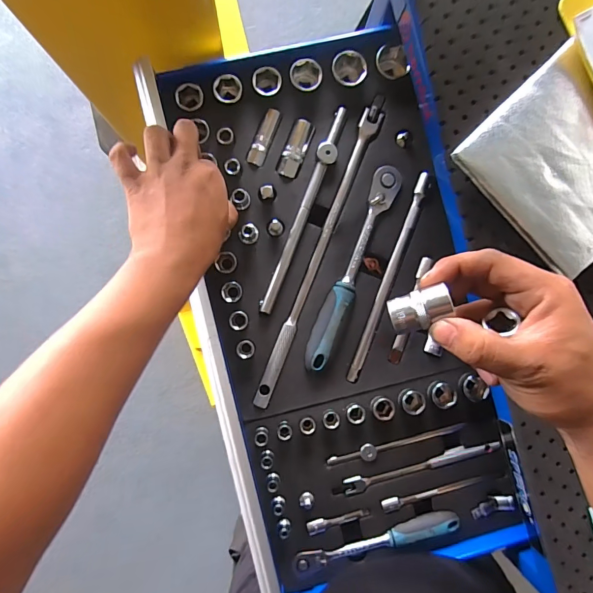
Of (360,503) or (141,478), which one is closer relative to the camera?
(360,503)

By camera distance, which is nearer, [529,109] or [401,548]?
[529,109]

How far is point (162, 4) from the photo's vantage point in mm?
405

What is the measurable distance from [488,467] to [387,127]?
0.41 m

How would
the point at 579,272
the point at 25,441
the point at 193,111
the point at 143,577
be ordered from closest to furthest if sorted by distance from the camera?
the point at 25,441, the point at 579,272, the point at 193,111, the point at 143,577

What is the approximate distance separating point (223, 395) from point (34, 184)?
1235 mm

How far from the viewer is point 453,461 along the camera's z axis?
447 millimetres

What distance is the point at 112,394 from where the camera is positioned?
0.889 feet

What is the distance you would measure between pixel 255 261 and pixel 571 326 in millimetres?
297

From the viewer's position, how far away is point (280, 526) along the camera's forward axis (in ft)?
1.40

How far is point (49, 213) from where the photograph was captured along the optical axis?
1285 millimetres

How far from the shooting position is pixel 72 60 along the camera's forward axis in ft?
1.39

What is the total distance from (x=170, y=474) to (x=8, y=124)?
122.3 centimetres

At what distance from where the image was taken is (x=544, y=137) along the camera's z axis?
35.4 cm

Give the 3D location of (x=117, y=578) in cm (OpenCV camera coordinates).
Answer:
(-52.1, 82.2, 114.2)

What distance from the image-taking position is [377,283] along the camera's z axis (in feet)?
1.47

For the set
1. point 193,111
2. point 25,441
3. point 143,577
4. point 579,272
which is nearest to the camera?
point 25,441

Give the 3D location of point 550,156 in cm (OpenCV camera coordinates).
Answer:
(22.9, -12.6, 35.3)

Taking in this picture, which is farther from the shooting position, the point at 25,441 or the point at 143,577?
the point at 143,577

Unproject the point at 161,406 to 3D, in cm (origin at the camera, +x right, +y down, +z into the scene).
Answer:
(-42.3, 34.4, 122.2)

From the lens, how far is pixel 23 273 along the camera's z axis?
4.167ft

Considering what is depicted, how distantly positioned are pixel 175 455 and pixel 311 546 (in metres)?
0.99

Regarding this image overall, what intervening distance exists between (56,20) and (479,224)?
45.3cm
